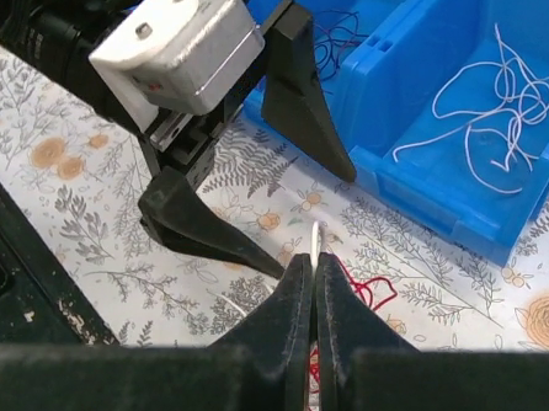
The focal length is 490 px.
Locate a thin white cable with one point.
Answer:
(315, 236)

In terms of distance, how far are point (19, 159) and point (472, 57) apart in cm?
48.2

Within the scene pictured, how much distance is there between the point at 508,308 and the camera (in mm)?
339

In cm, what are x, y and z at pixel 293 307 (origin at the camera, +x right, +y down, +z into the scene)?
(0.4, 2.1, 9.9)

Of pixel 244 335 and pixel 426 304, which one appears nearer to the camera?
pixel 244 335

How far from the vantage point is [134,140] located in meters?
0.512

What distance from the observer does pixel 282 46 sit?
0.247m

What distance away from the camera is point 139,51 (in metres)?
0.171

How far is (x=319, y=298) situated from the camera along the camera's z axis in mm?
105

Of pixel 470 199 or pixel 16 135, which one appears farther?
pixel 16 135

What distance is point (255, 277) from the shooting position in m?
0.401

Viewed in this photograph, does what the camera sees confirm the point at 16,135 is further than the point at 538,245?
Yes

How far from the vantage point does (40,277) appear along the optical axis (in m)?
0.461

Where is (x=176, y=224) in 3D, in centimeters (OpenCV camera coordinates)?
(-4.5, 0.9, 23.0)

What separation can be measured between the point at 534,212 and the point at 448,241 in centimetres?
6.8

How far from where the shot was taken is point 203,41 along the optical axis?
0.549 ft

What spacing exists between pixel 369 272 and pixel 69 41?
258 millimetres

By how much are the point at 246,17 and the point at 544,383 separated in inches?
6.70
